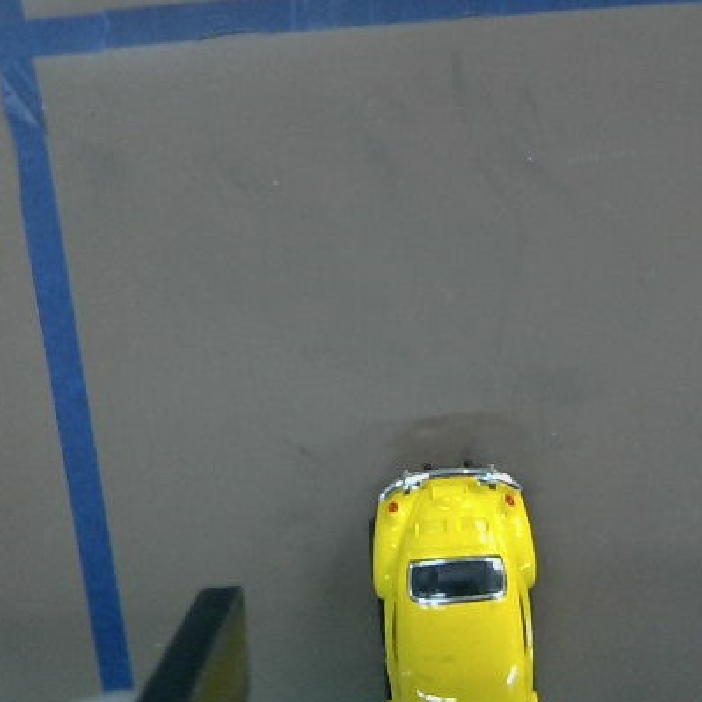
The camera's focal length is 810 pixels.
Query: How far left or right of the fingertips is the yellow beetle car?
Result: 0.005 m left
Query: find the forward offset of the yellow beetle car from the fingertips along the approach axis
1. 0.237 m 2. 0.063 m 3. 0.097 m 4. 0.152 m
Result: 2. 0.063 m
